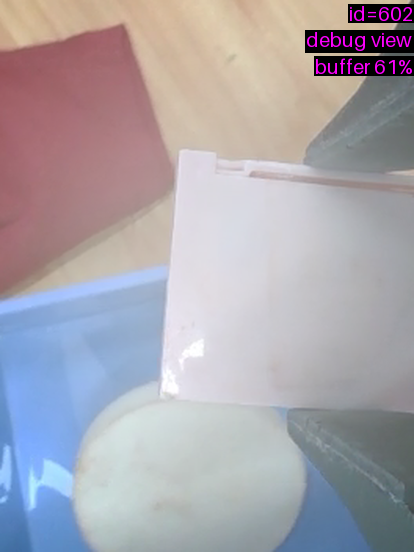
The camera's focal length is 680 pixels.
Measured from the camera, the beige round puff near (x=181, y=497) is 0.251 m away.
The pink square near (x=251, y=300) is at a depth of 0.138 m.
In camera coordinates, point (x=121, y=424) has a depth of 0.239 m.
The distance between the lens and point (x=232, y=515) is 0.255 m.
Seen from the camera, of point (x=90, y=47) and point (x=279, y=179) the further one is point (x=90, y=47).
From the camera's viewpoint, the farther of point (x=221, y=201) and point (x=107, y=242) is point (x=107, y=242).
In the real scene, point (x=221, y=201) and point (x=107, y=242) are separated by 0.259 m, point to point.
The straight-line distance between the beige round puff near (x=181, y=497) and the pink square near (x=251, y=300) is 0.138 m.
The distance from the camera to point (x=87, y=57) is 0.391 m.
